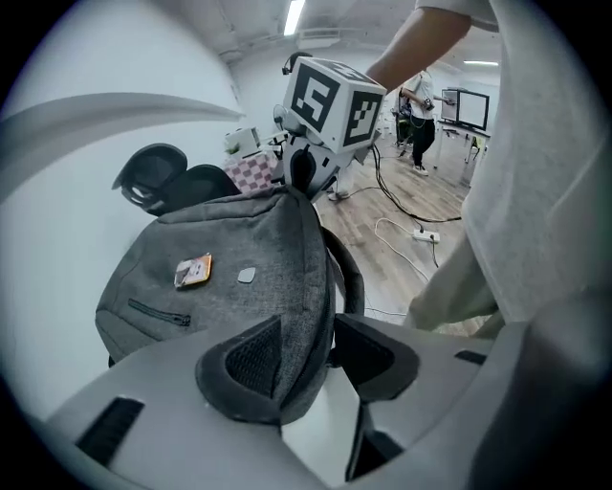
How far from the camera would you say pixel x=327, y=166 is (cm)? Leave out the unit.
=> 16.6
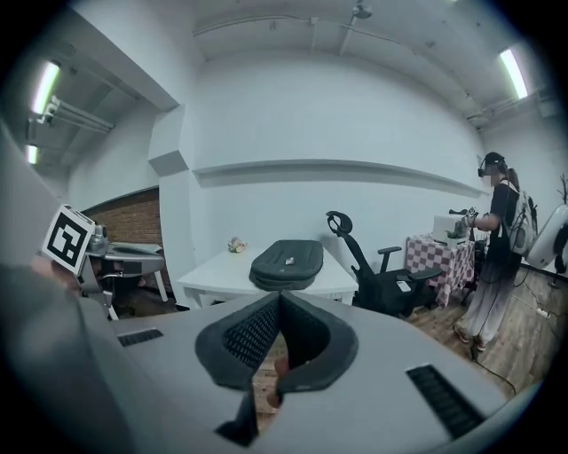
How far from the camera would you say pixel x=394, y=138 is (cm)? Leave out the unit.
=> 102.6
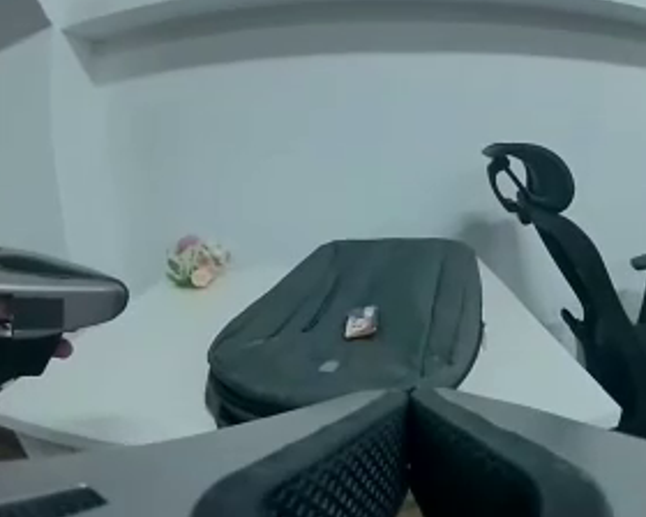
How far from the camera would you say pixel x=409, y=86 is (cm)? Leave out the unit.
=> 92.7
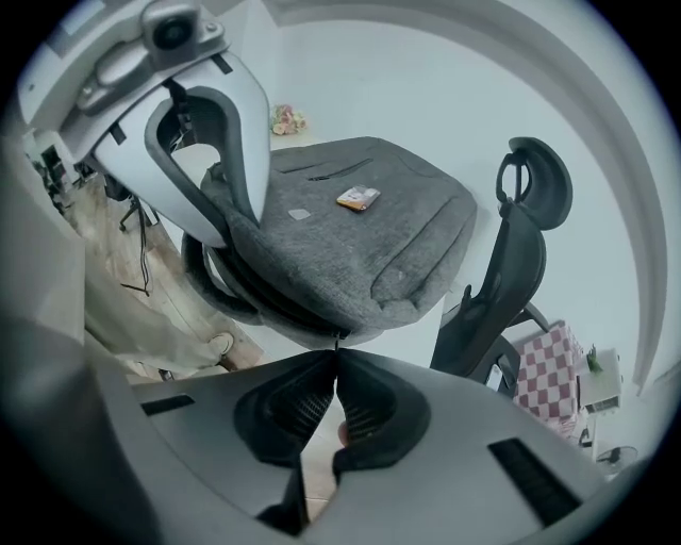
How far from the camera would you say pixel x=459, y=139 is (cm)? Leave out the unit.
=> 42.6
